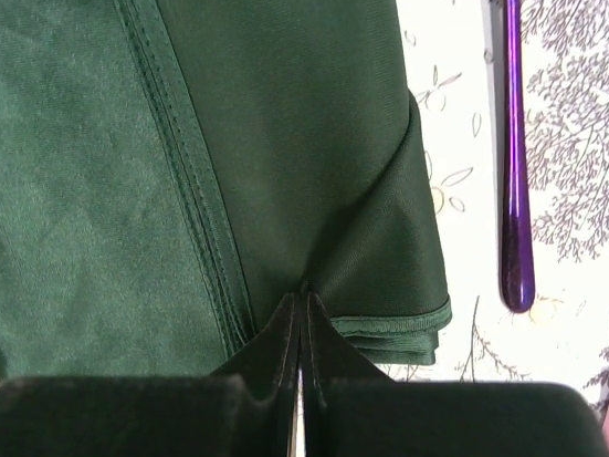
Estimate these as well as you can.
Operator: Tell me how much more distant point [0, 329] is than point [7, 50].
A: 1.3 cm B: 0.6 cm C: 2.7 cm
Robot: C: 2.7 cm
Operator: How much depth separates point [387, 182] from point [478, 348]?
A: 1.9 cm B: 3.0 cm C: 1.2 cm
Robot: B: 3.0 cm
Operator: Using depth, how far is point [7, 50] from point [0, 329]?
A: 9.6 cm B: 15.8 cm
Robot: A: 9.6 cm
